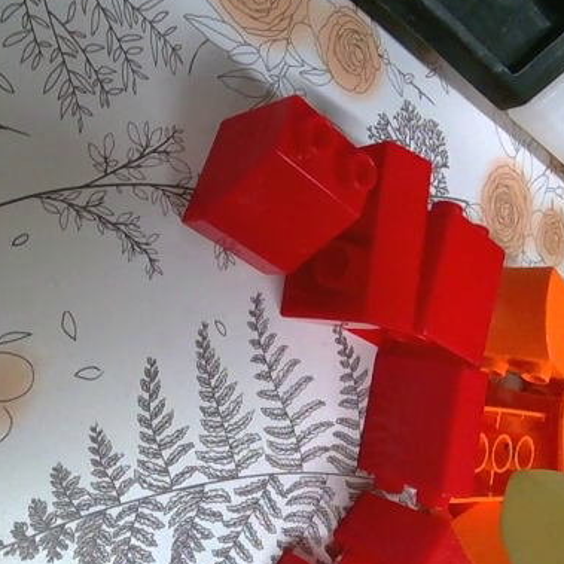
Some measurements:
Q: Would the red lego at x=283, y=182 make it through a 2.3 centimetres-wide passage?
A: No.
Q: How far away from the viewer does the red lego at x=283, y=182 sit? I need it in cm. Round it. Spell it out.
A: Fourteen centimetres.
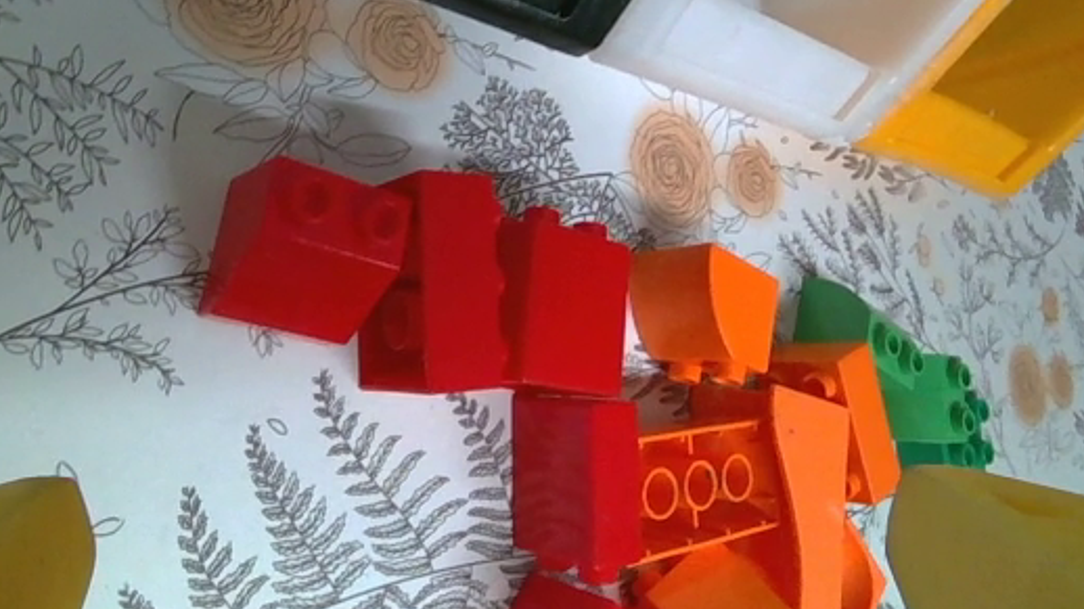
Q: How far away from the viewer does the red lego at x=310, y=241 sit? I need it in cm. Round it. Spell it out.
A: Sixteen centimetres.
